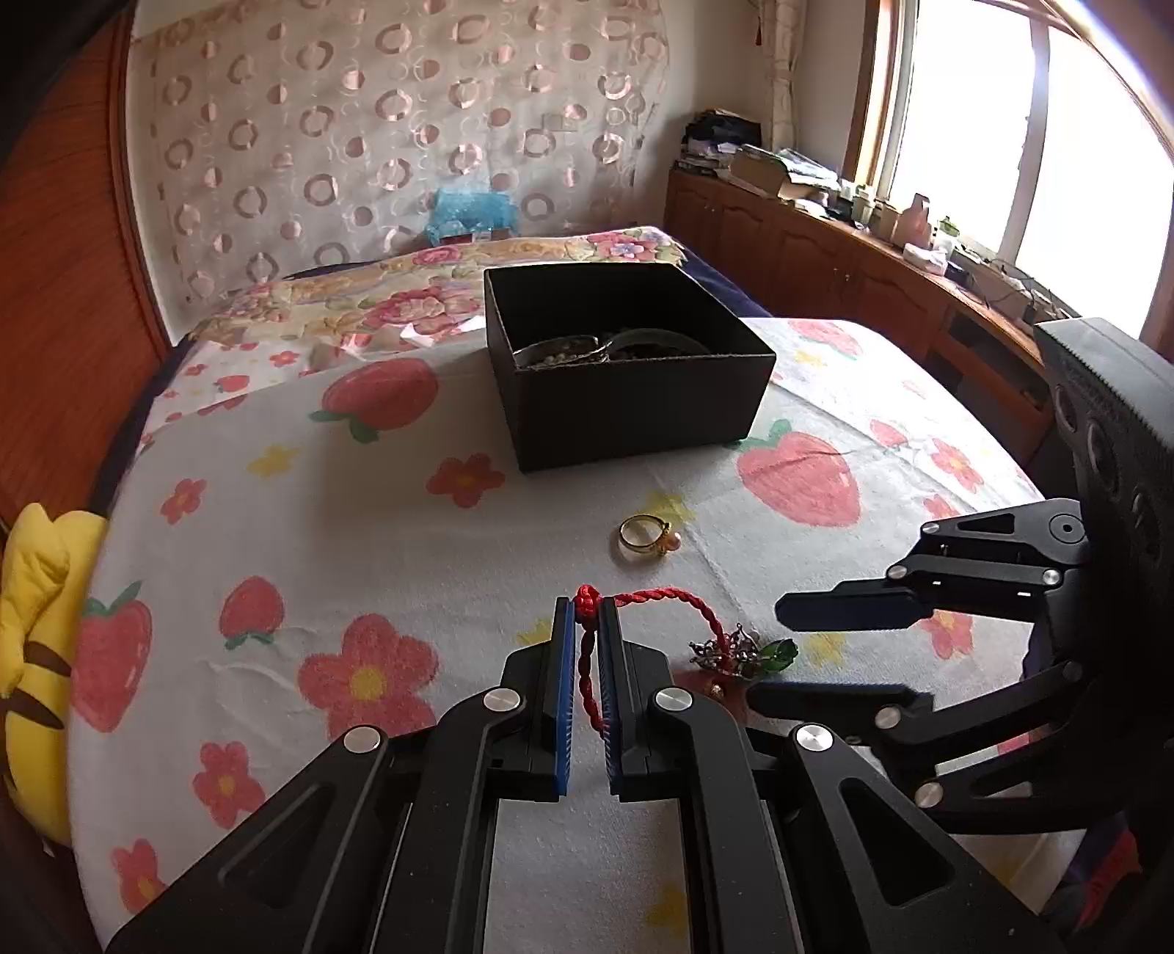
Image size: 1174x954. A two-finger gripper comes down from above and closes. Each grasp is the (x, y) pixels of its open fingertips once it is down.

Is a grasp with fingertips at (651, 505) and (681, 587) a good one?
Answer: Yes

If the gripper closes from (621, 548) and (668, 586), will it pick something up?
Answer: No

